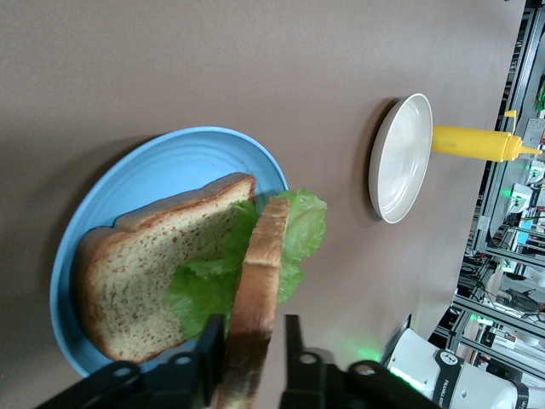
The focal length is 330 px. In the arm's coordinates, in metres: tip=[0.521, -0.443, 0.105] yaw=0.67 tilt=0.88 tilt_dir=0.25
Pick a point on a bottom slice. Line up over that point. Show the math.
Bottom slice: pixel (146, 273)
Where the gripper would land: (156, 266)
Error right in the image ≈ -0.007 m
Error up in the image ≈ -0.002 m
Image right, in the arm's axes = (cos(yaw), sin(yaw)) = (cos(0.67), sin(0.67)) = (0.784, 0.621)
Image up, in the arm's axes = (-sin(yaw), cos(yaw)) = (-0.621, 0.784)
Move = error right × image right + error up × image up = -0.007 × (0.784, 0.621) + (-0.002) × (-0.621, 0.784) = (-0.004, -0.006) m
Target = tip + move = (0.521, -0.443) + (-0.004, -0.006) = (0.517, -0.449) m
Distance to move = √((-0.004)² + (-0.006)²) = 0.007 m
Lined up before the move (within 0.02 m)? 0.007 < 0.02, so yes
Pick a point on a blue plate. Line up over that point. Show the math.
Blue plate: pixel (171, 153)
Where the gripper would land: (156, 266)
Error right in the image ≈ 0.033 m
Error up in the image ≈ 0.068 m
Image right, in the arm's axes = (cos(yaw), sin(yaw)) = (cos(0.67), sin(0.67)) = (0.784, 0.621)
Image up, in the arm's axes = (-sin(yaw), cos(yaw)) = (-0.621, 0.784)
Move = error right × image right + error up × image up = 0.033 × (0.784, 0.621) + 0.068 × (-0.621, 0.784) = (-0.016, 0.074) m
Target = tip + move = (0.521, -0.443) + (-0.016, 0.074) = (0.505, -0.369) m
Distance to move = √((-0.016)² + 0.074²) = 0.076 m
Lined up before the move (within 0.02 m)? 0.076 ≥ 0.02, so no
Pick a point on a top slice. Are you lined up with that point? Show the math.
Top slice: pixel (260, 265)
Where the gripper would land: (156, 266)
Error right in the image ≈ 0.011 m
Error up in the image ≈ 0.032 m
Image right, in the arm's axes = (cos(yaw), sin(yaw)) = (cos(0.67), sin(0.67)) = (0.784, 0.621)
Image up, in the arm's axes = (-sin(yaw), cos(yaw)) = (-0.621, 0.784)
Move = error right × image right + error up × image up = 0.011 × (0.784, 0.621) + 0.032 × (-0.621, 0.784) = (-0.011, 0.032) m
Target = tip + move = (0.521, -0.443) + (-0.011, 0.032) = (0.510, -0.411) m
Distance to move = √((-0.011)² + 0.032²) = 0.034 m
Lined up (within 0.02 m)? 0.034 ≥ 0.02, so no
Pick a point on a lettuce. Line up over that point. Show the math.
Lettuce: pixel (298, 221)
Where the gripper would land: (156, 266)
Error right in the image ≈ 0.107 m
Error up in the image ≈ 0.005 m
Image right, in the arm's axes = (cos(yaw), sin(yaw)) = (cos(0.67), sin(0.67)) = (0.784, 0.621)
Image up, in the arm's axes = (-sin(yaw), cos(yaw)) = (-0.621, 0.784)
Move = error right × image right + error up × image up = 0.107 × (0.784, 0.621) + 0.005 × (-0.621, 0.784) = (0.081, 0.070) m
Target = tip + move = (0.521, -0.443) + (0.081, 0.070) = (0.602, -0.373) m
Distance to move = √(0.081² + 0.070²) = 0.107 m
Lined up before the move (within 0.02 m)? 0.107 ≥ 0.02, so no
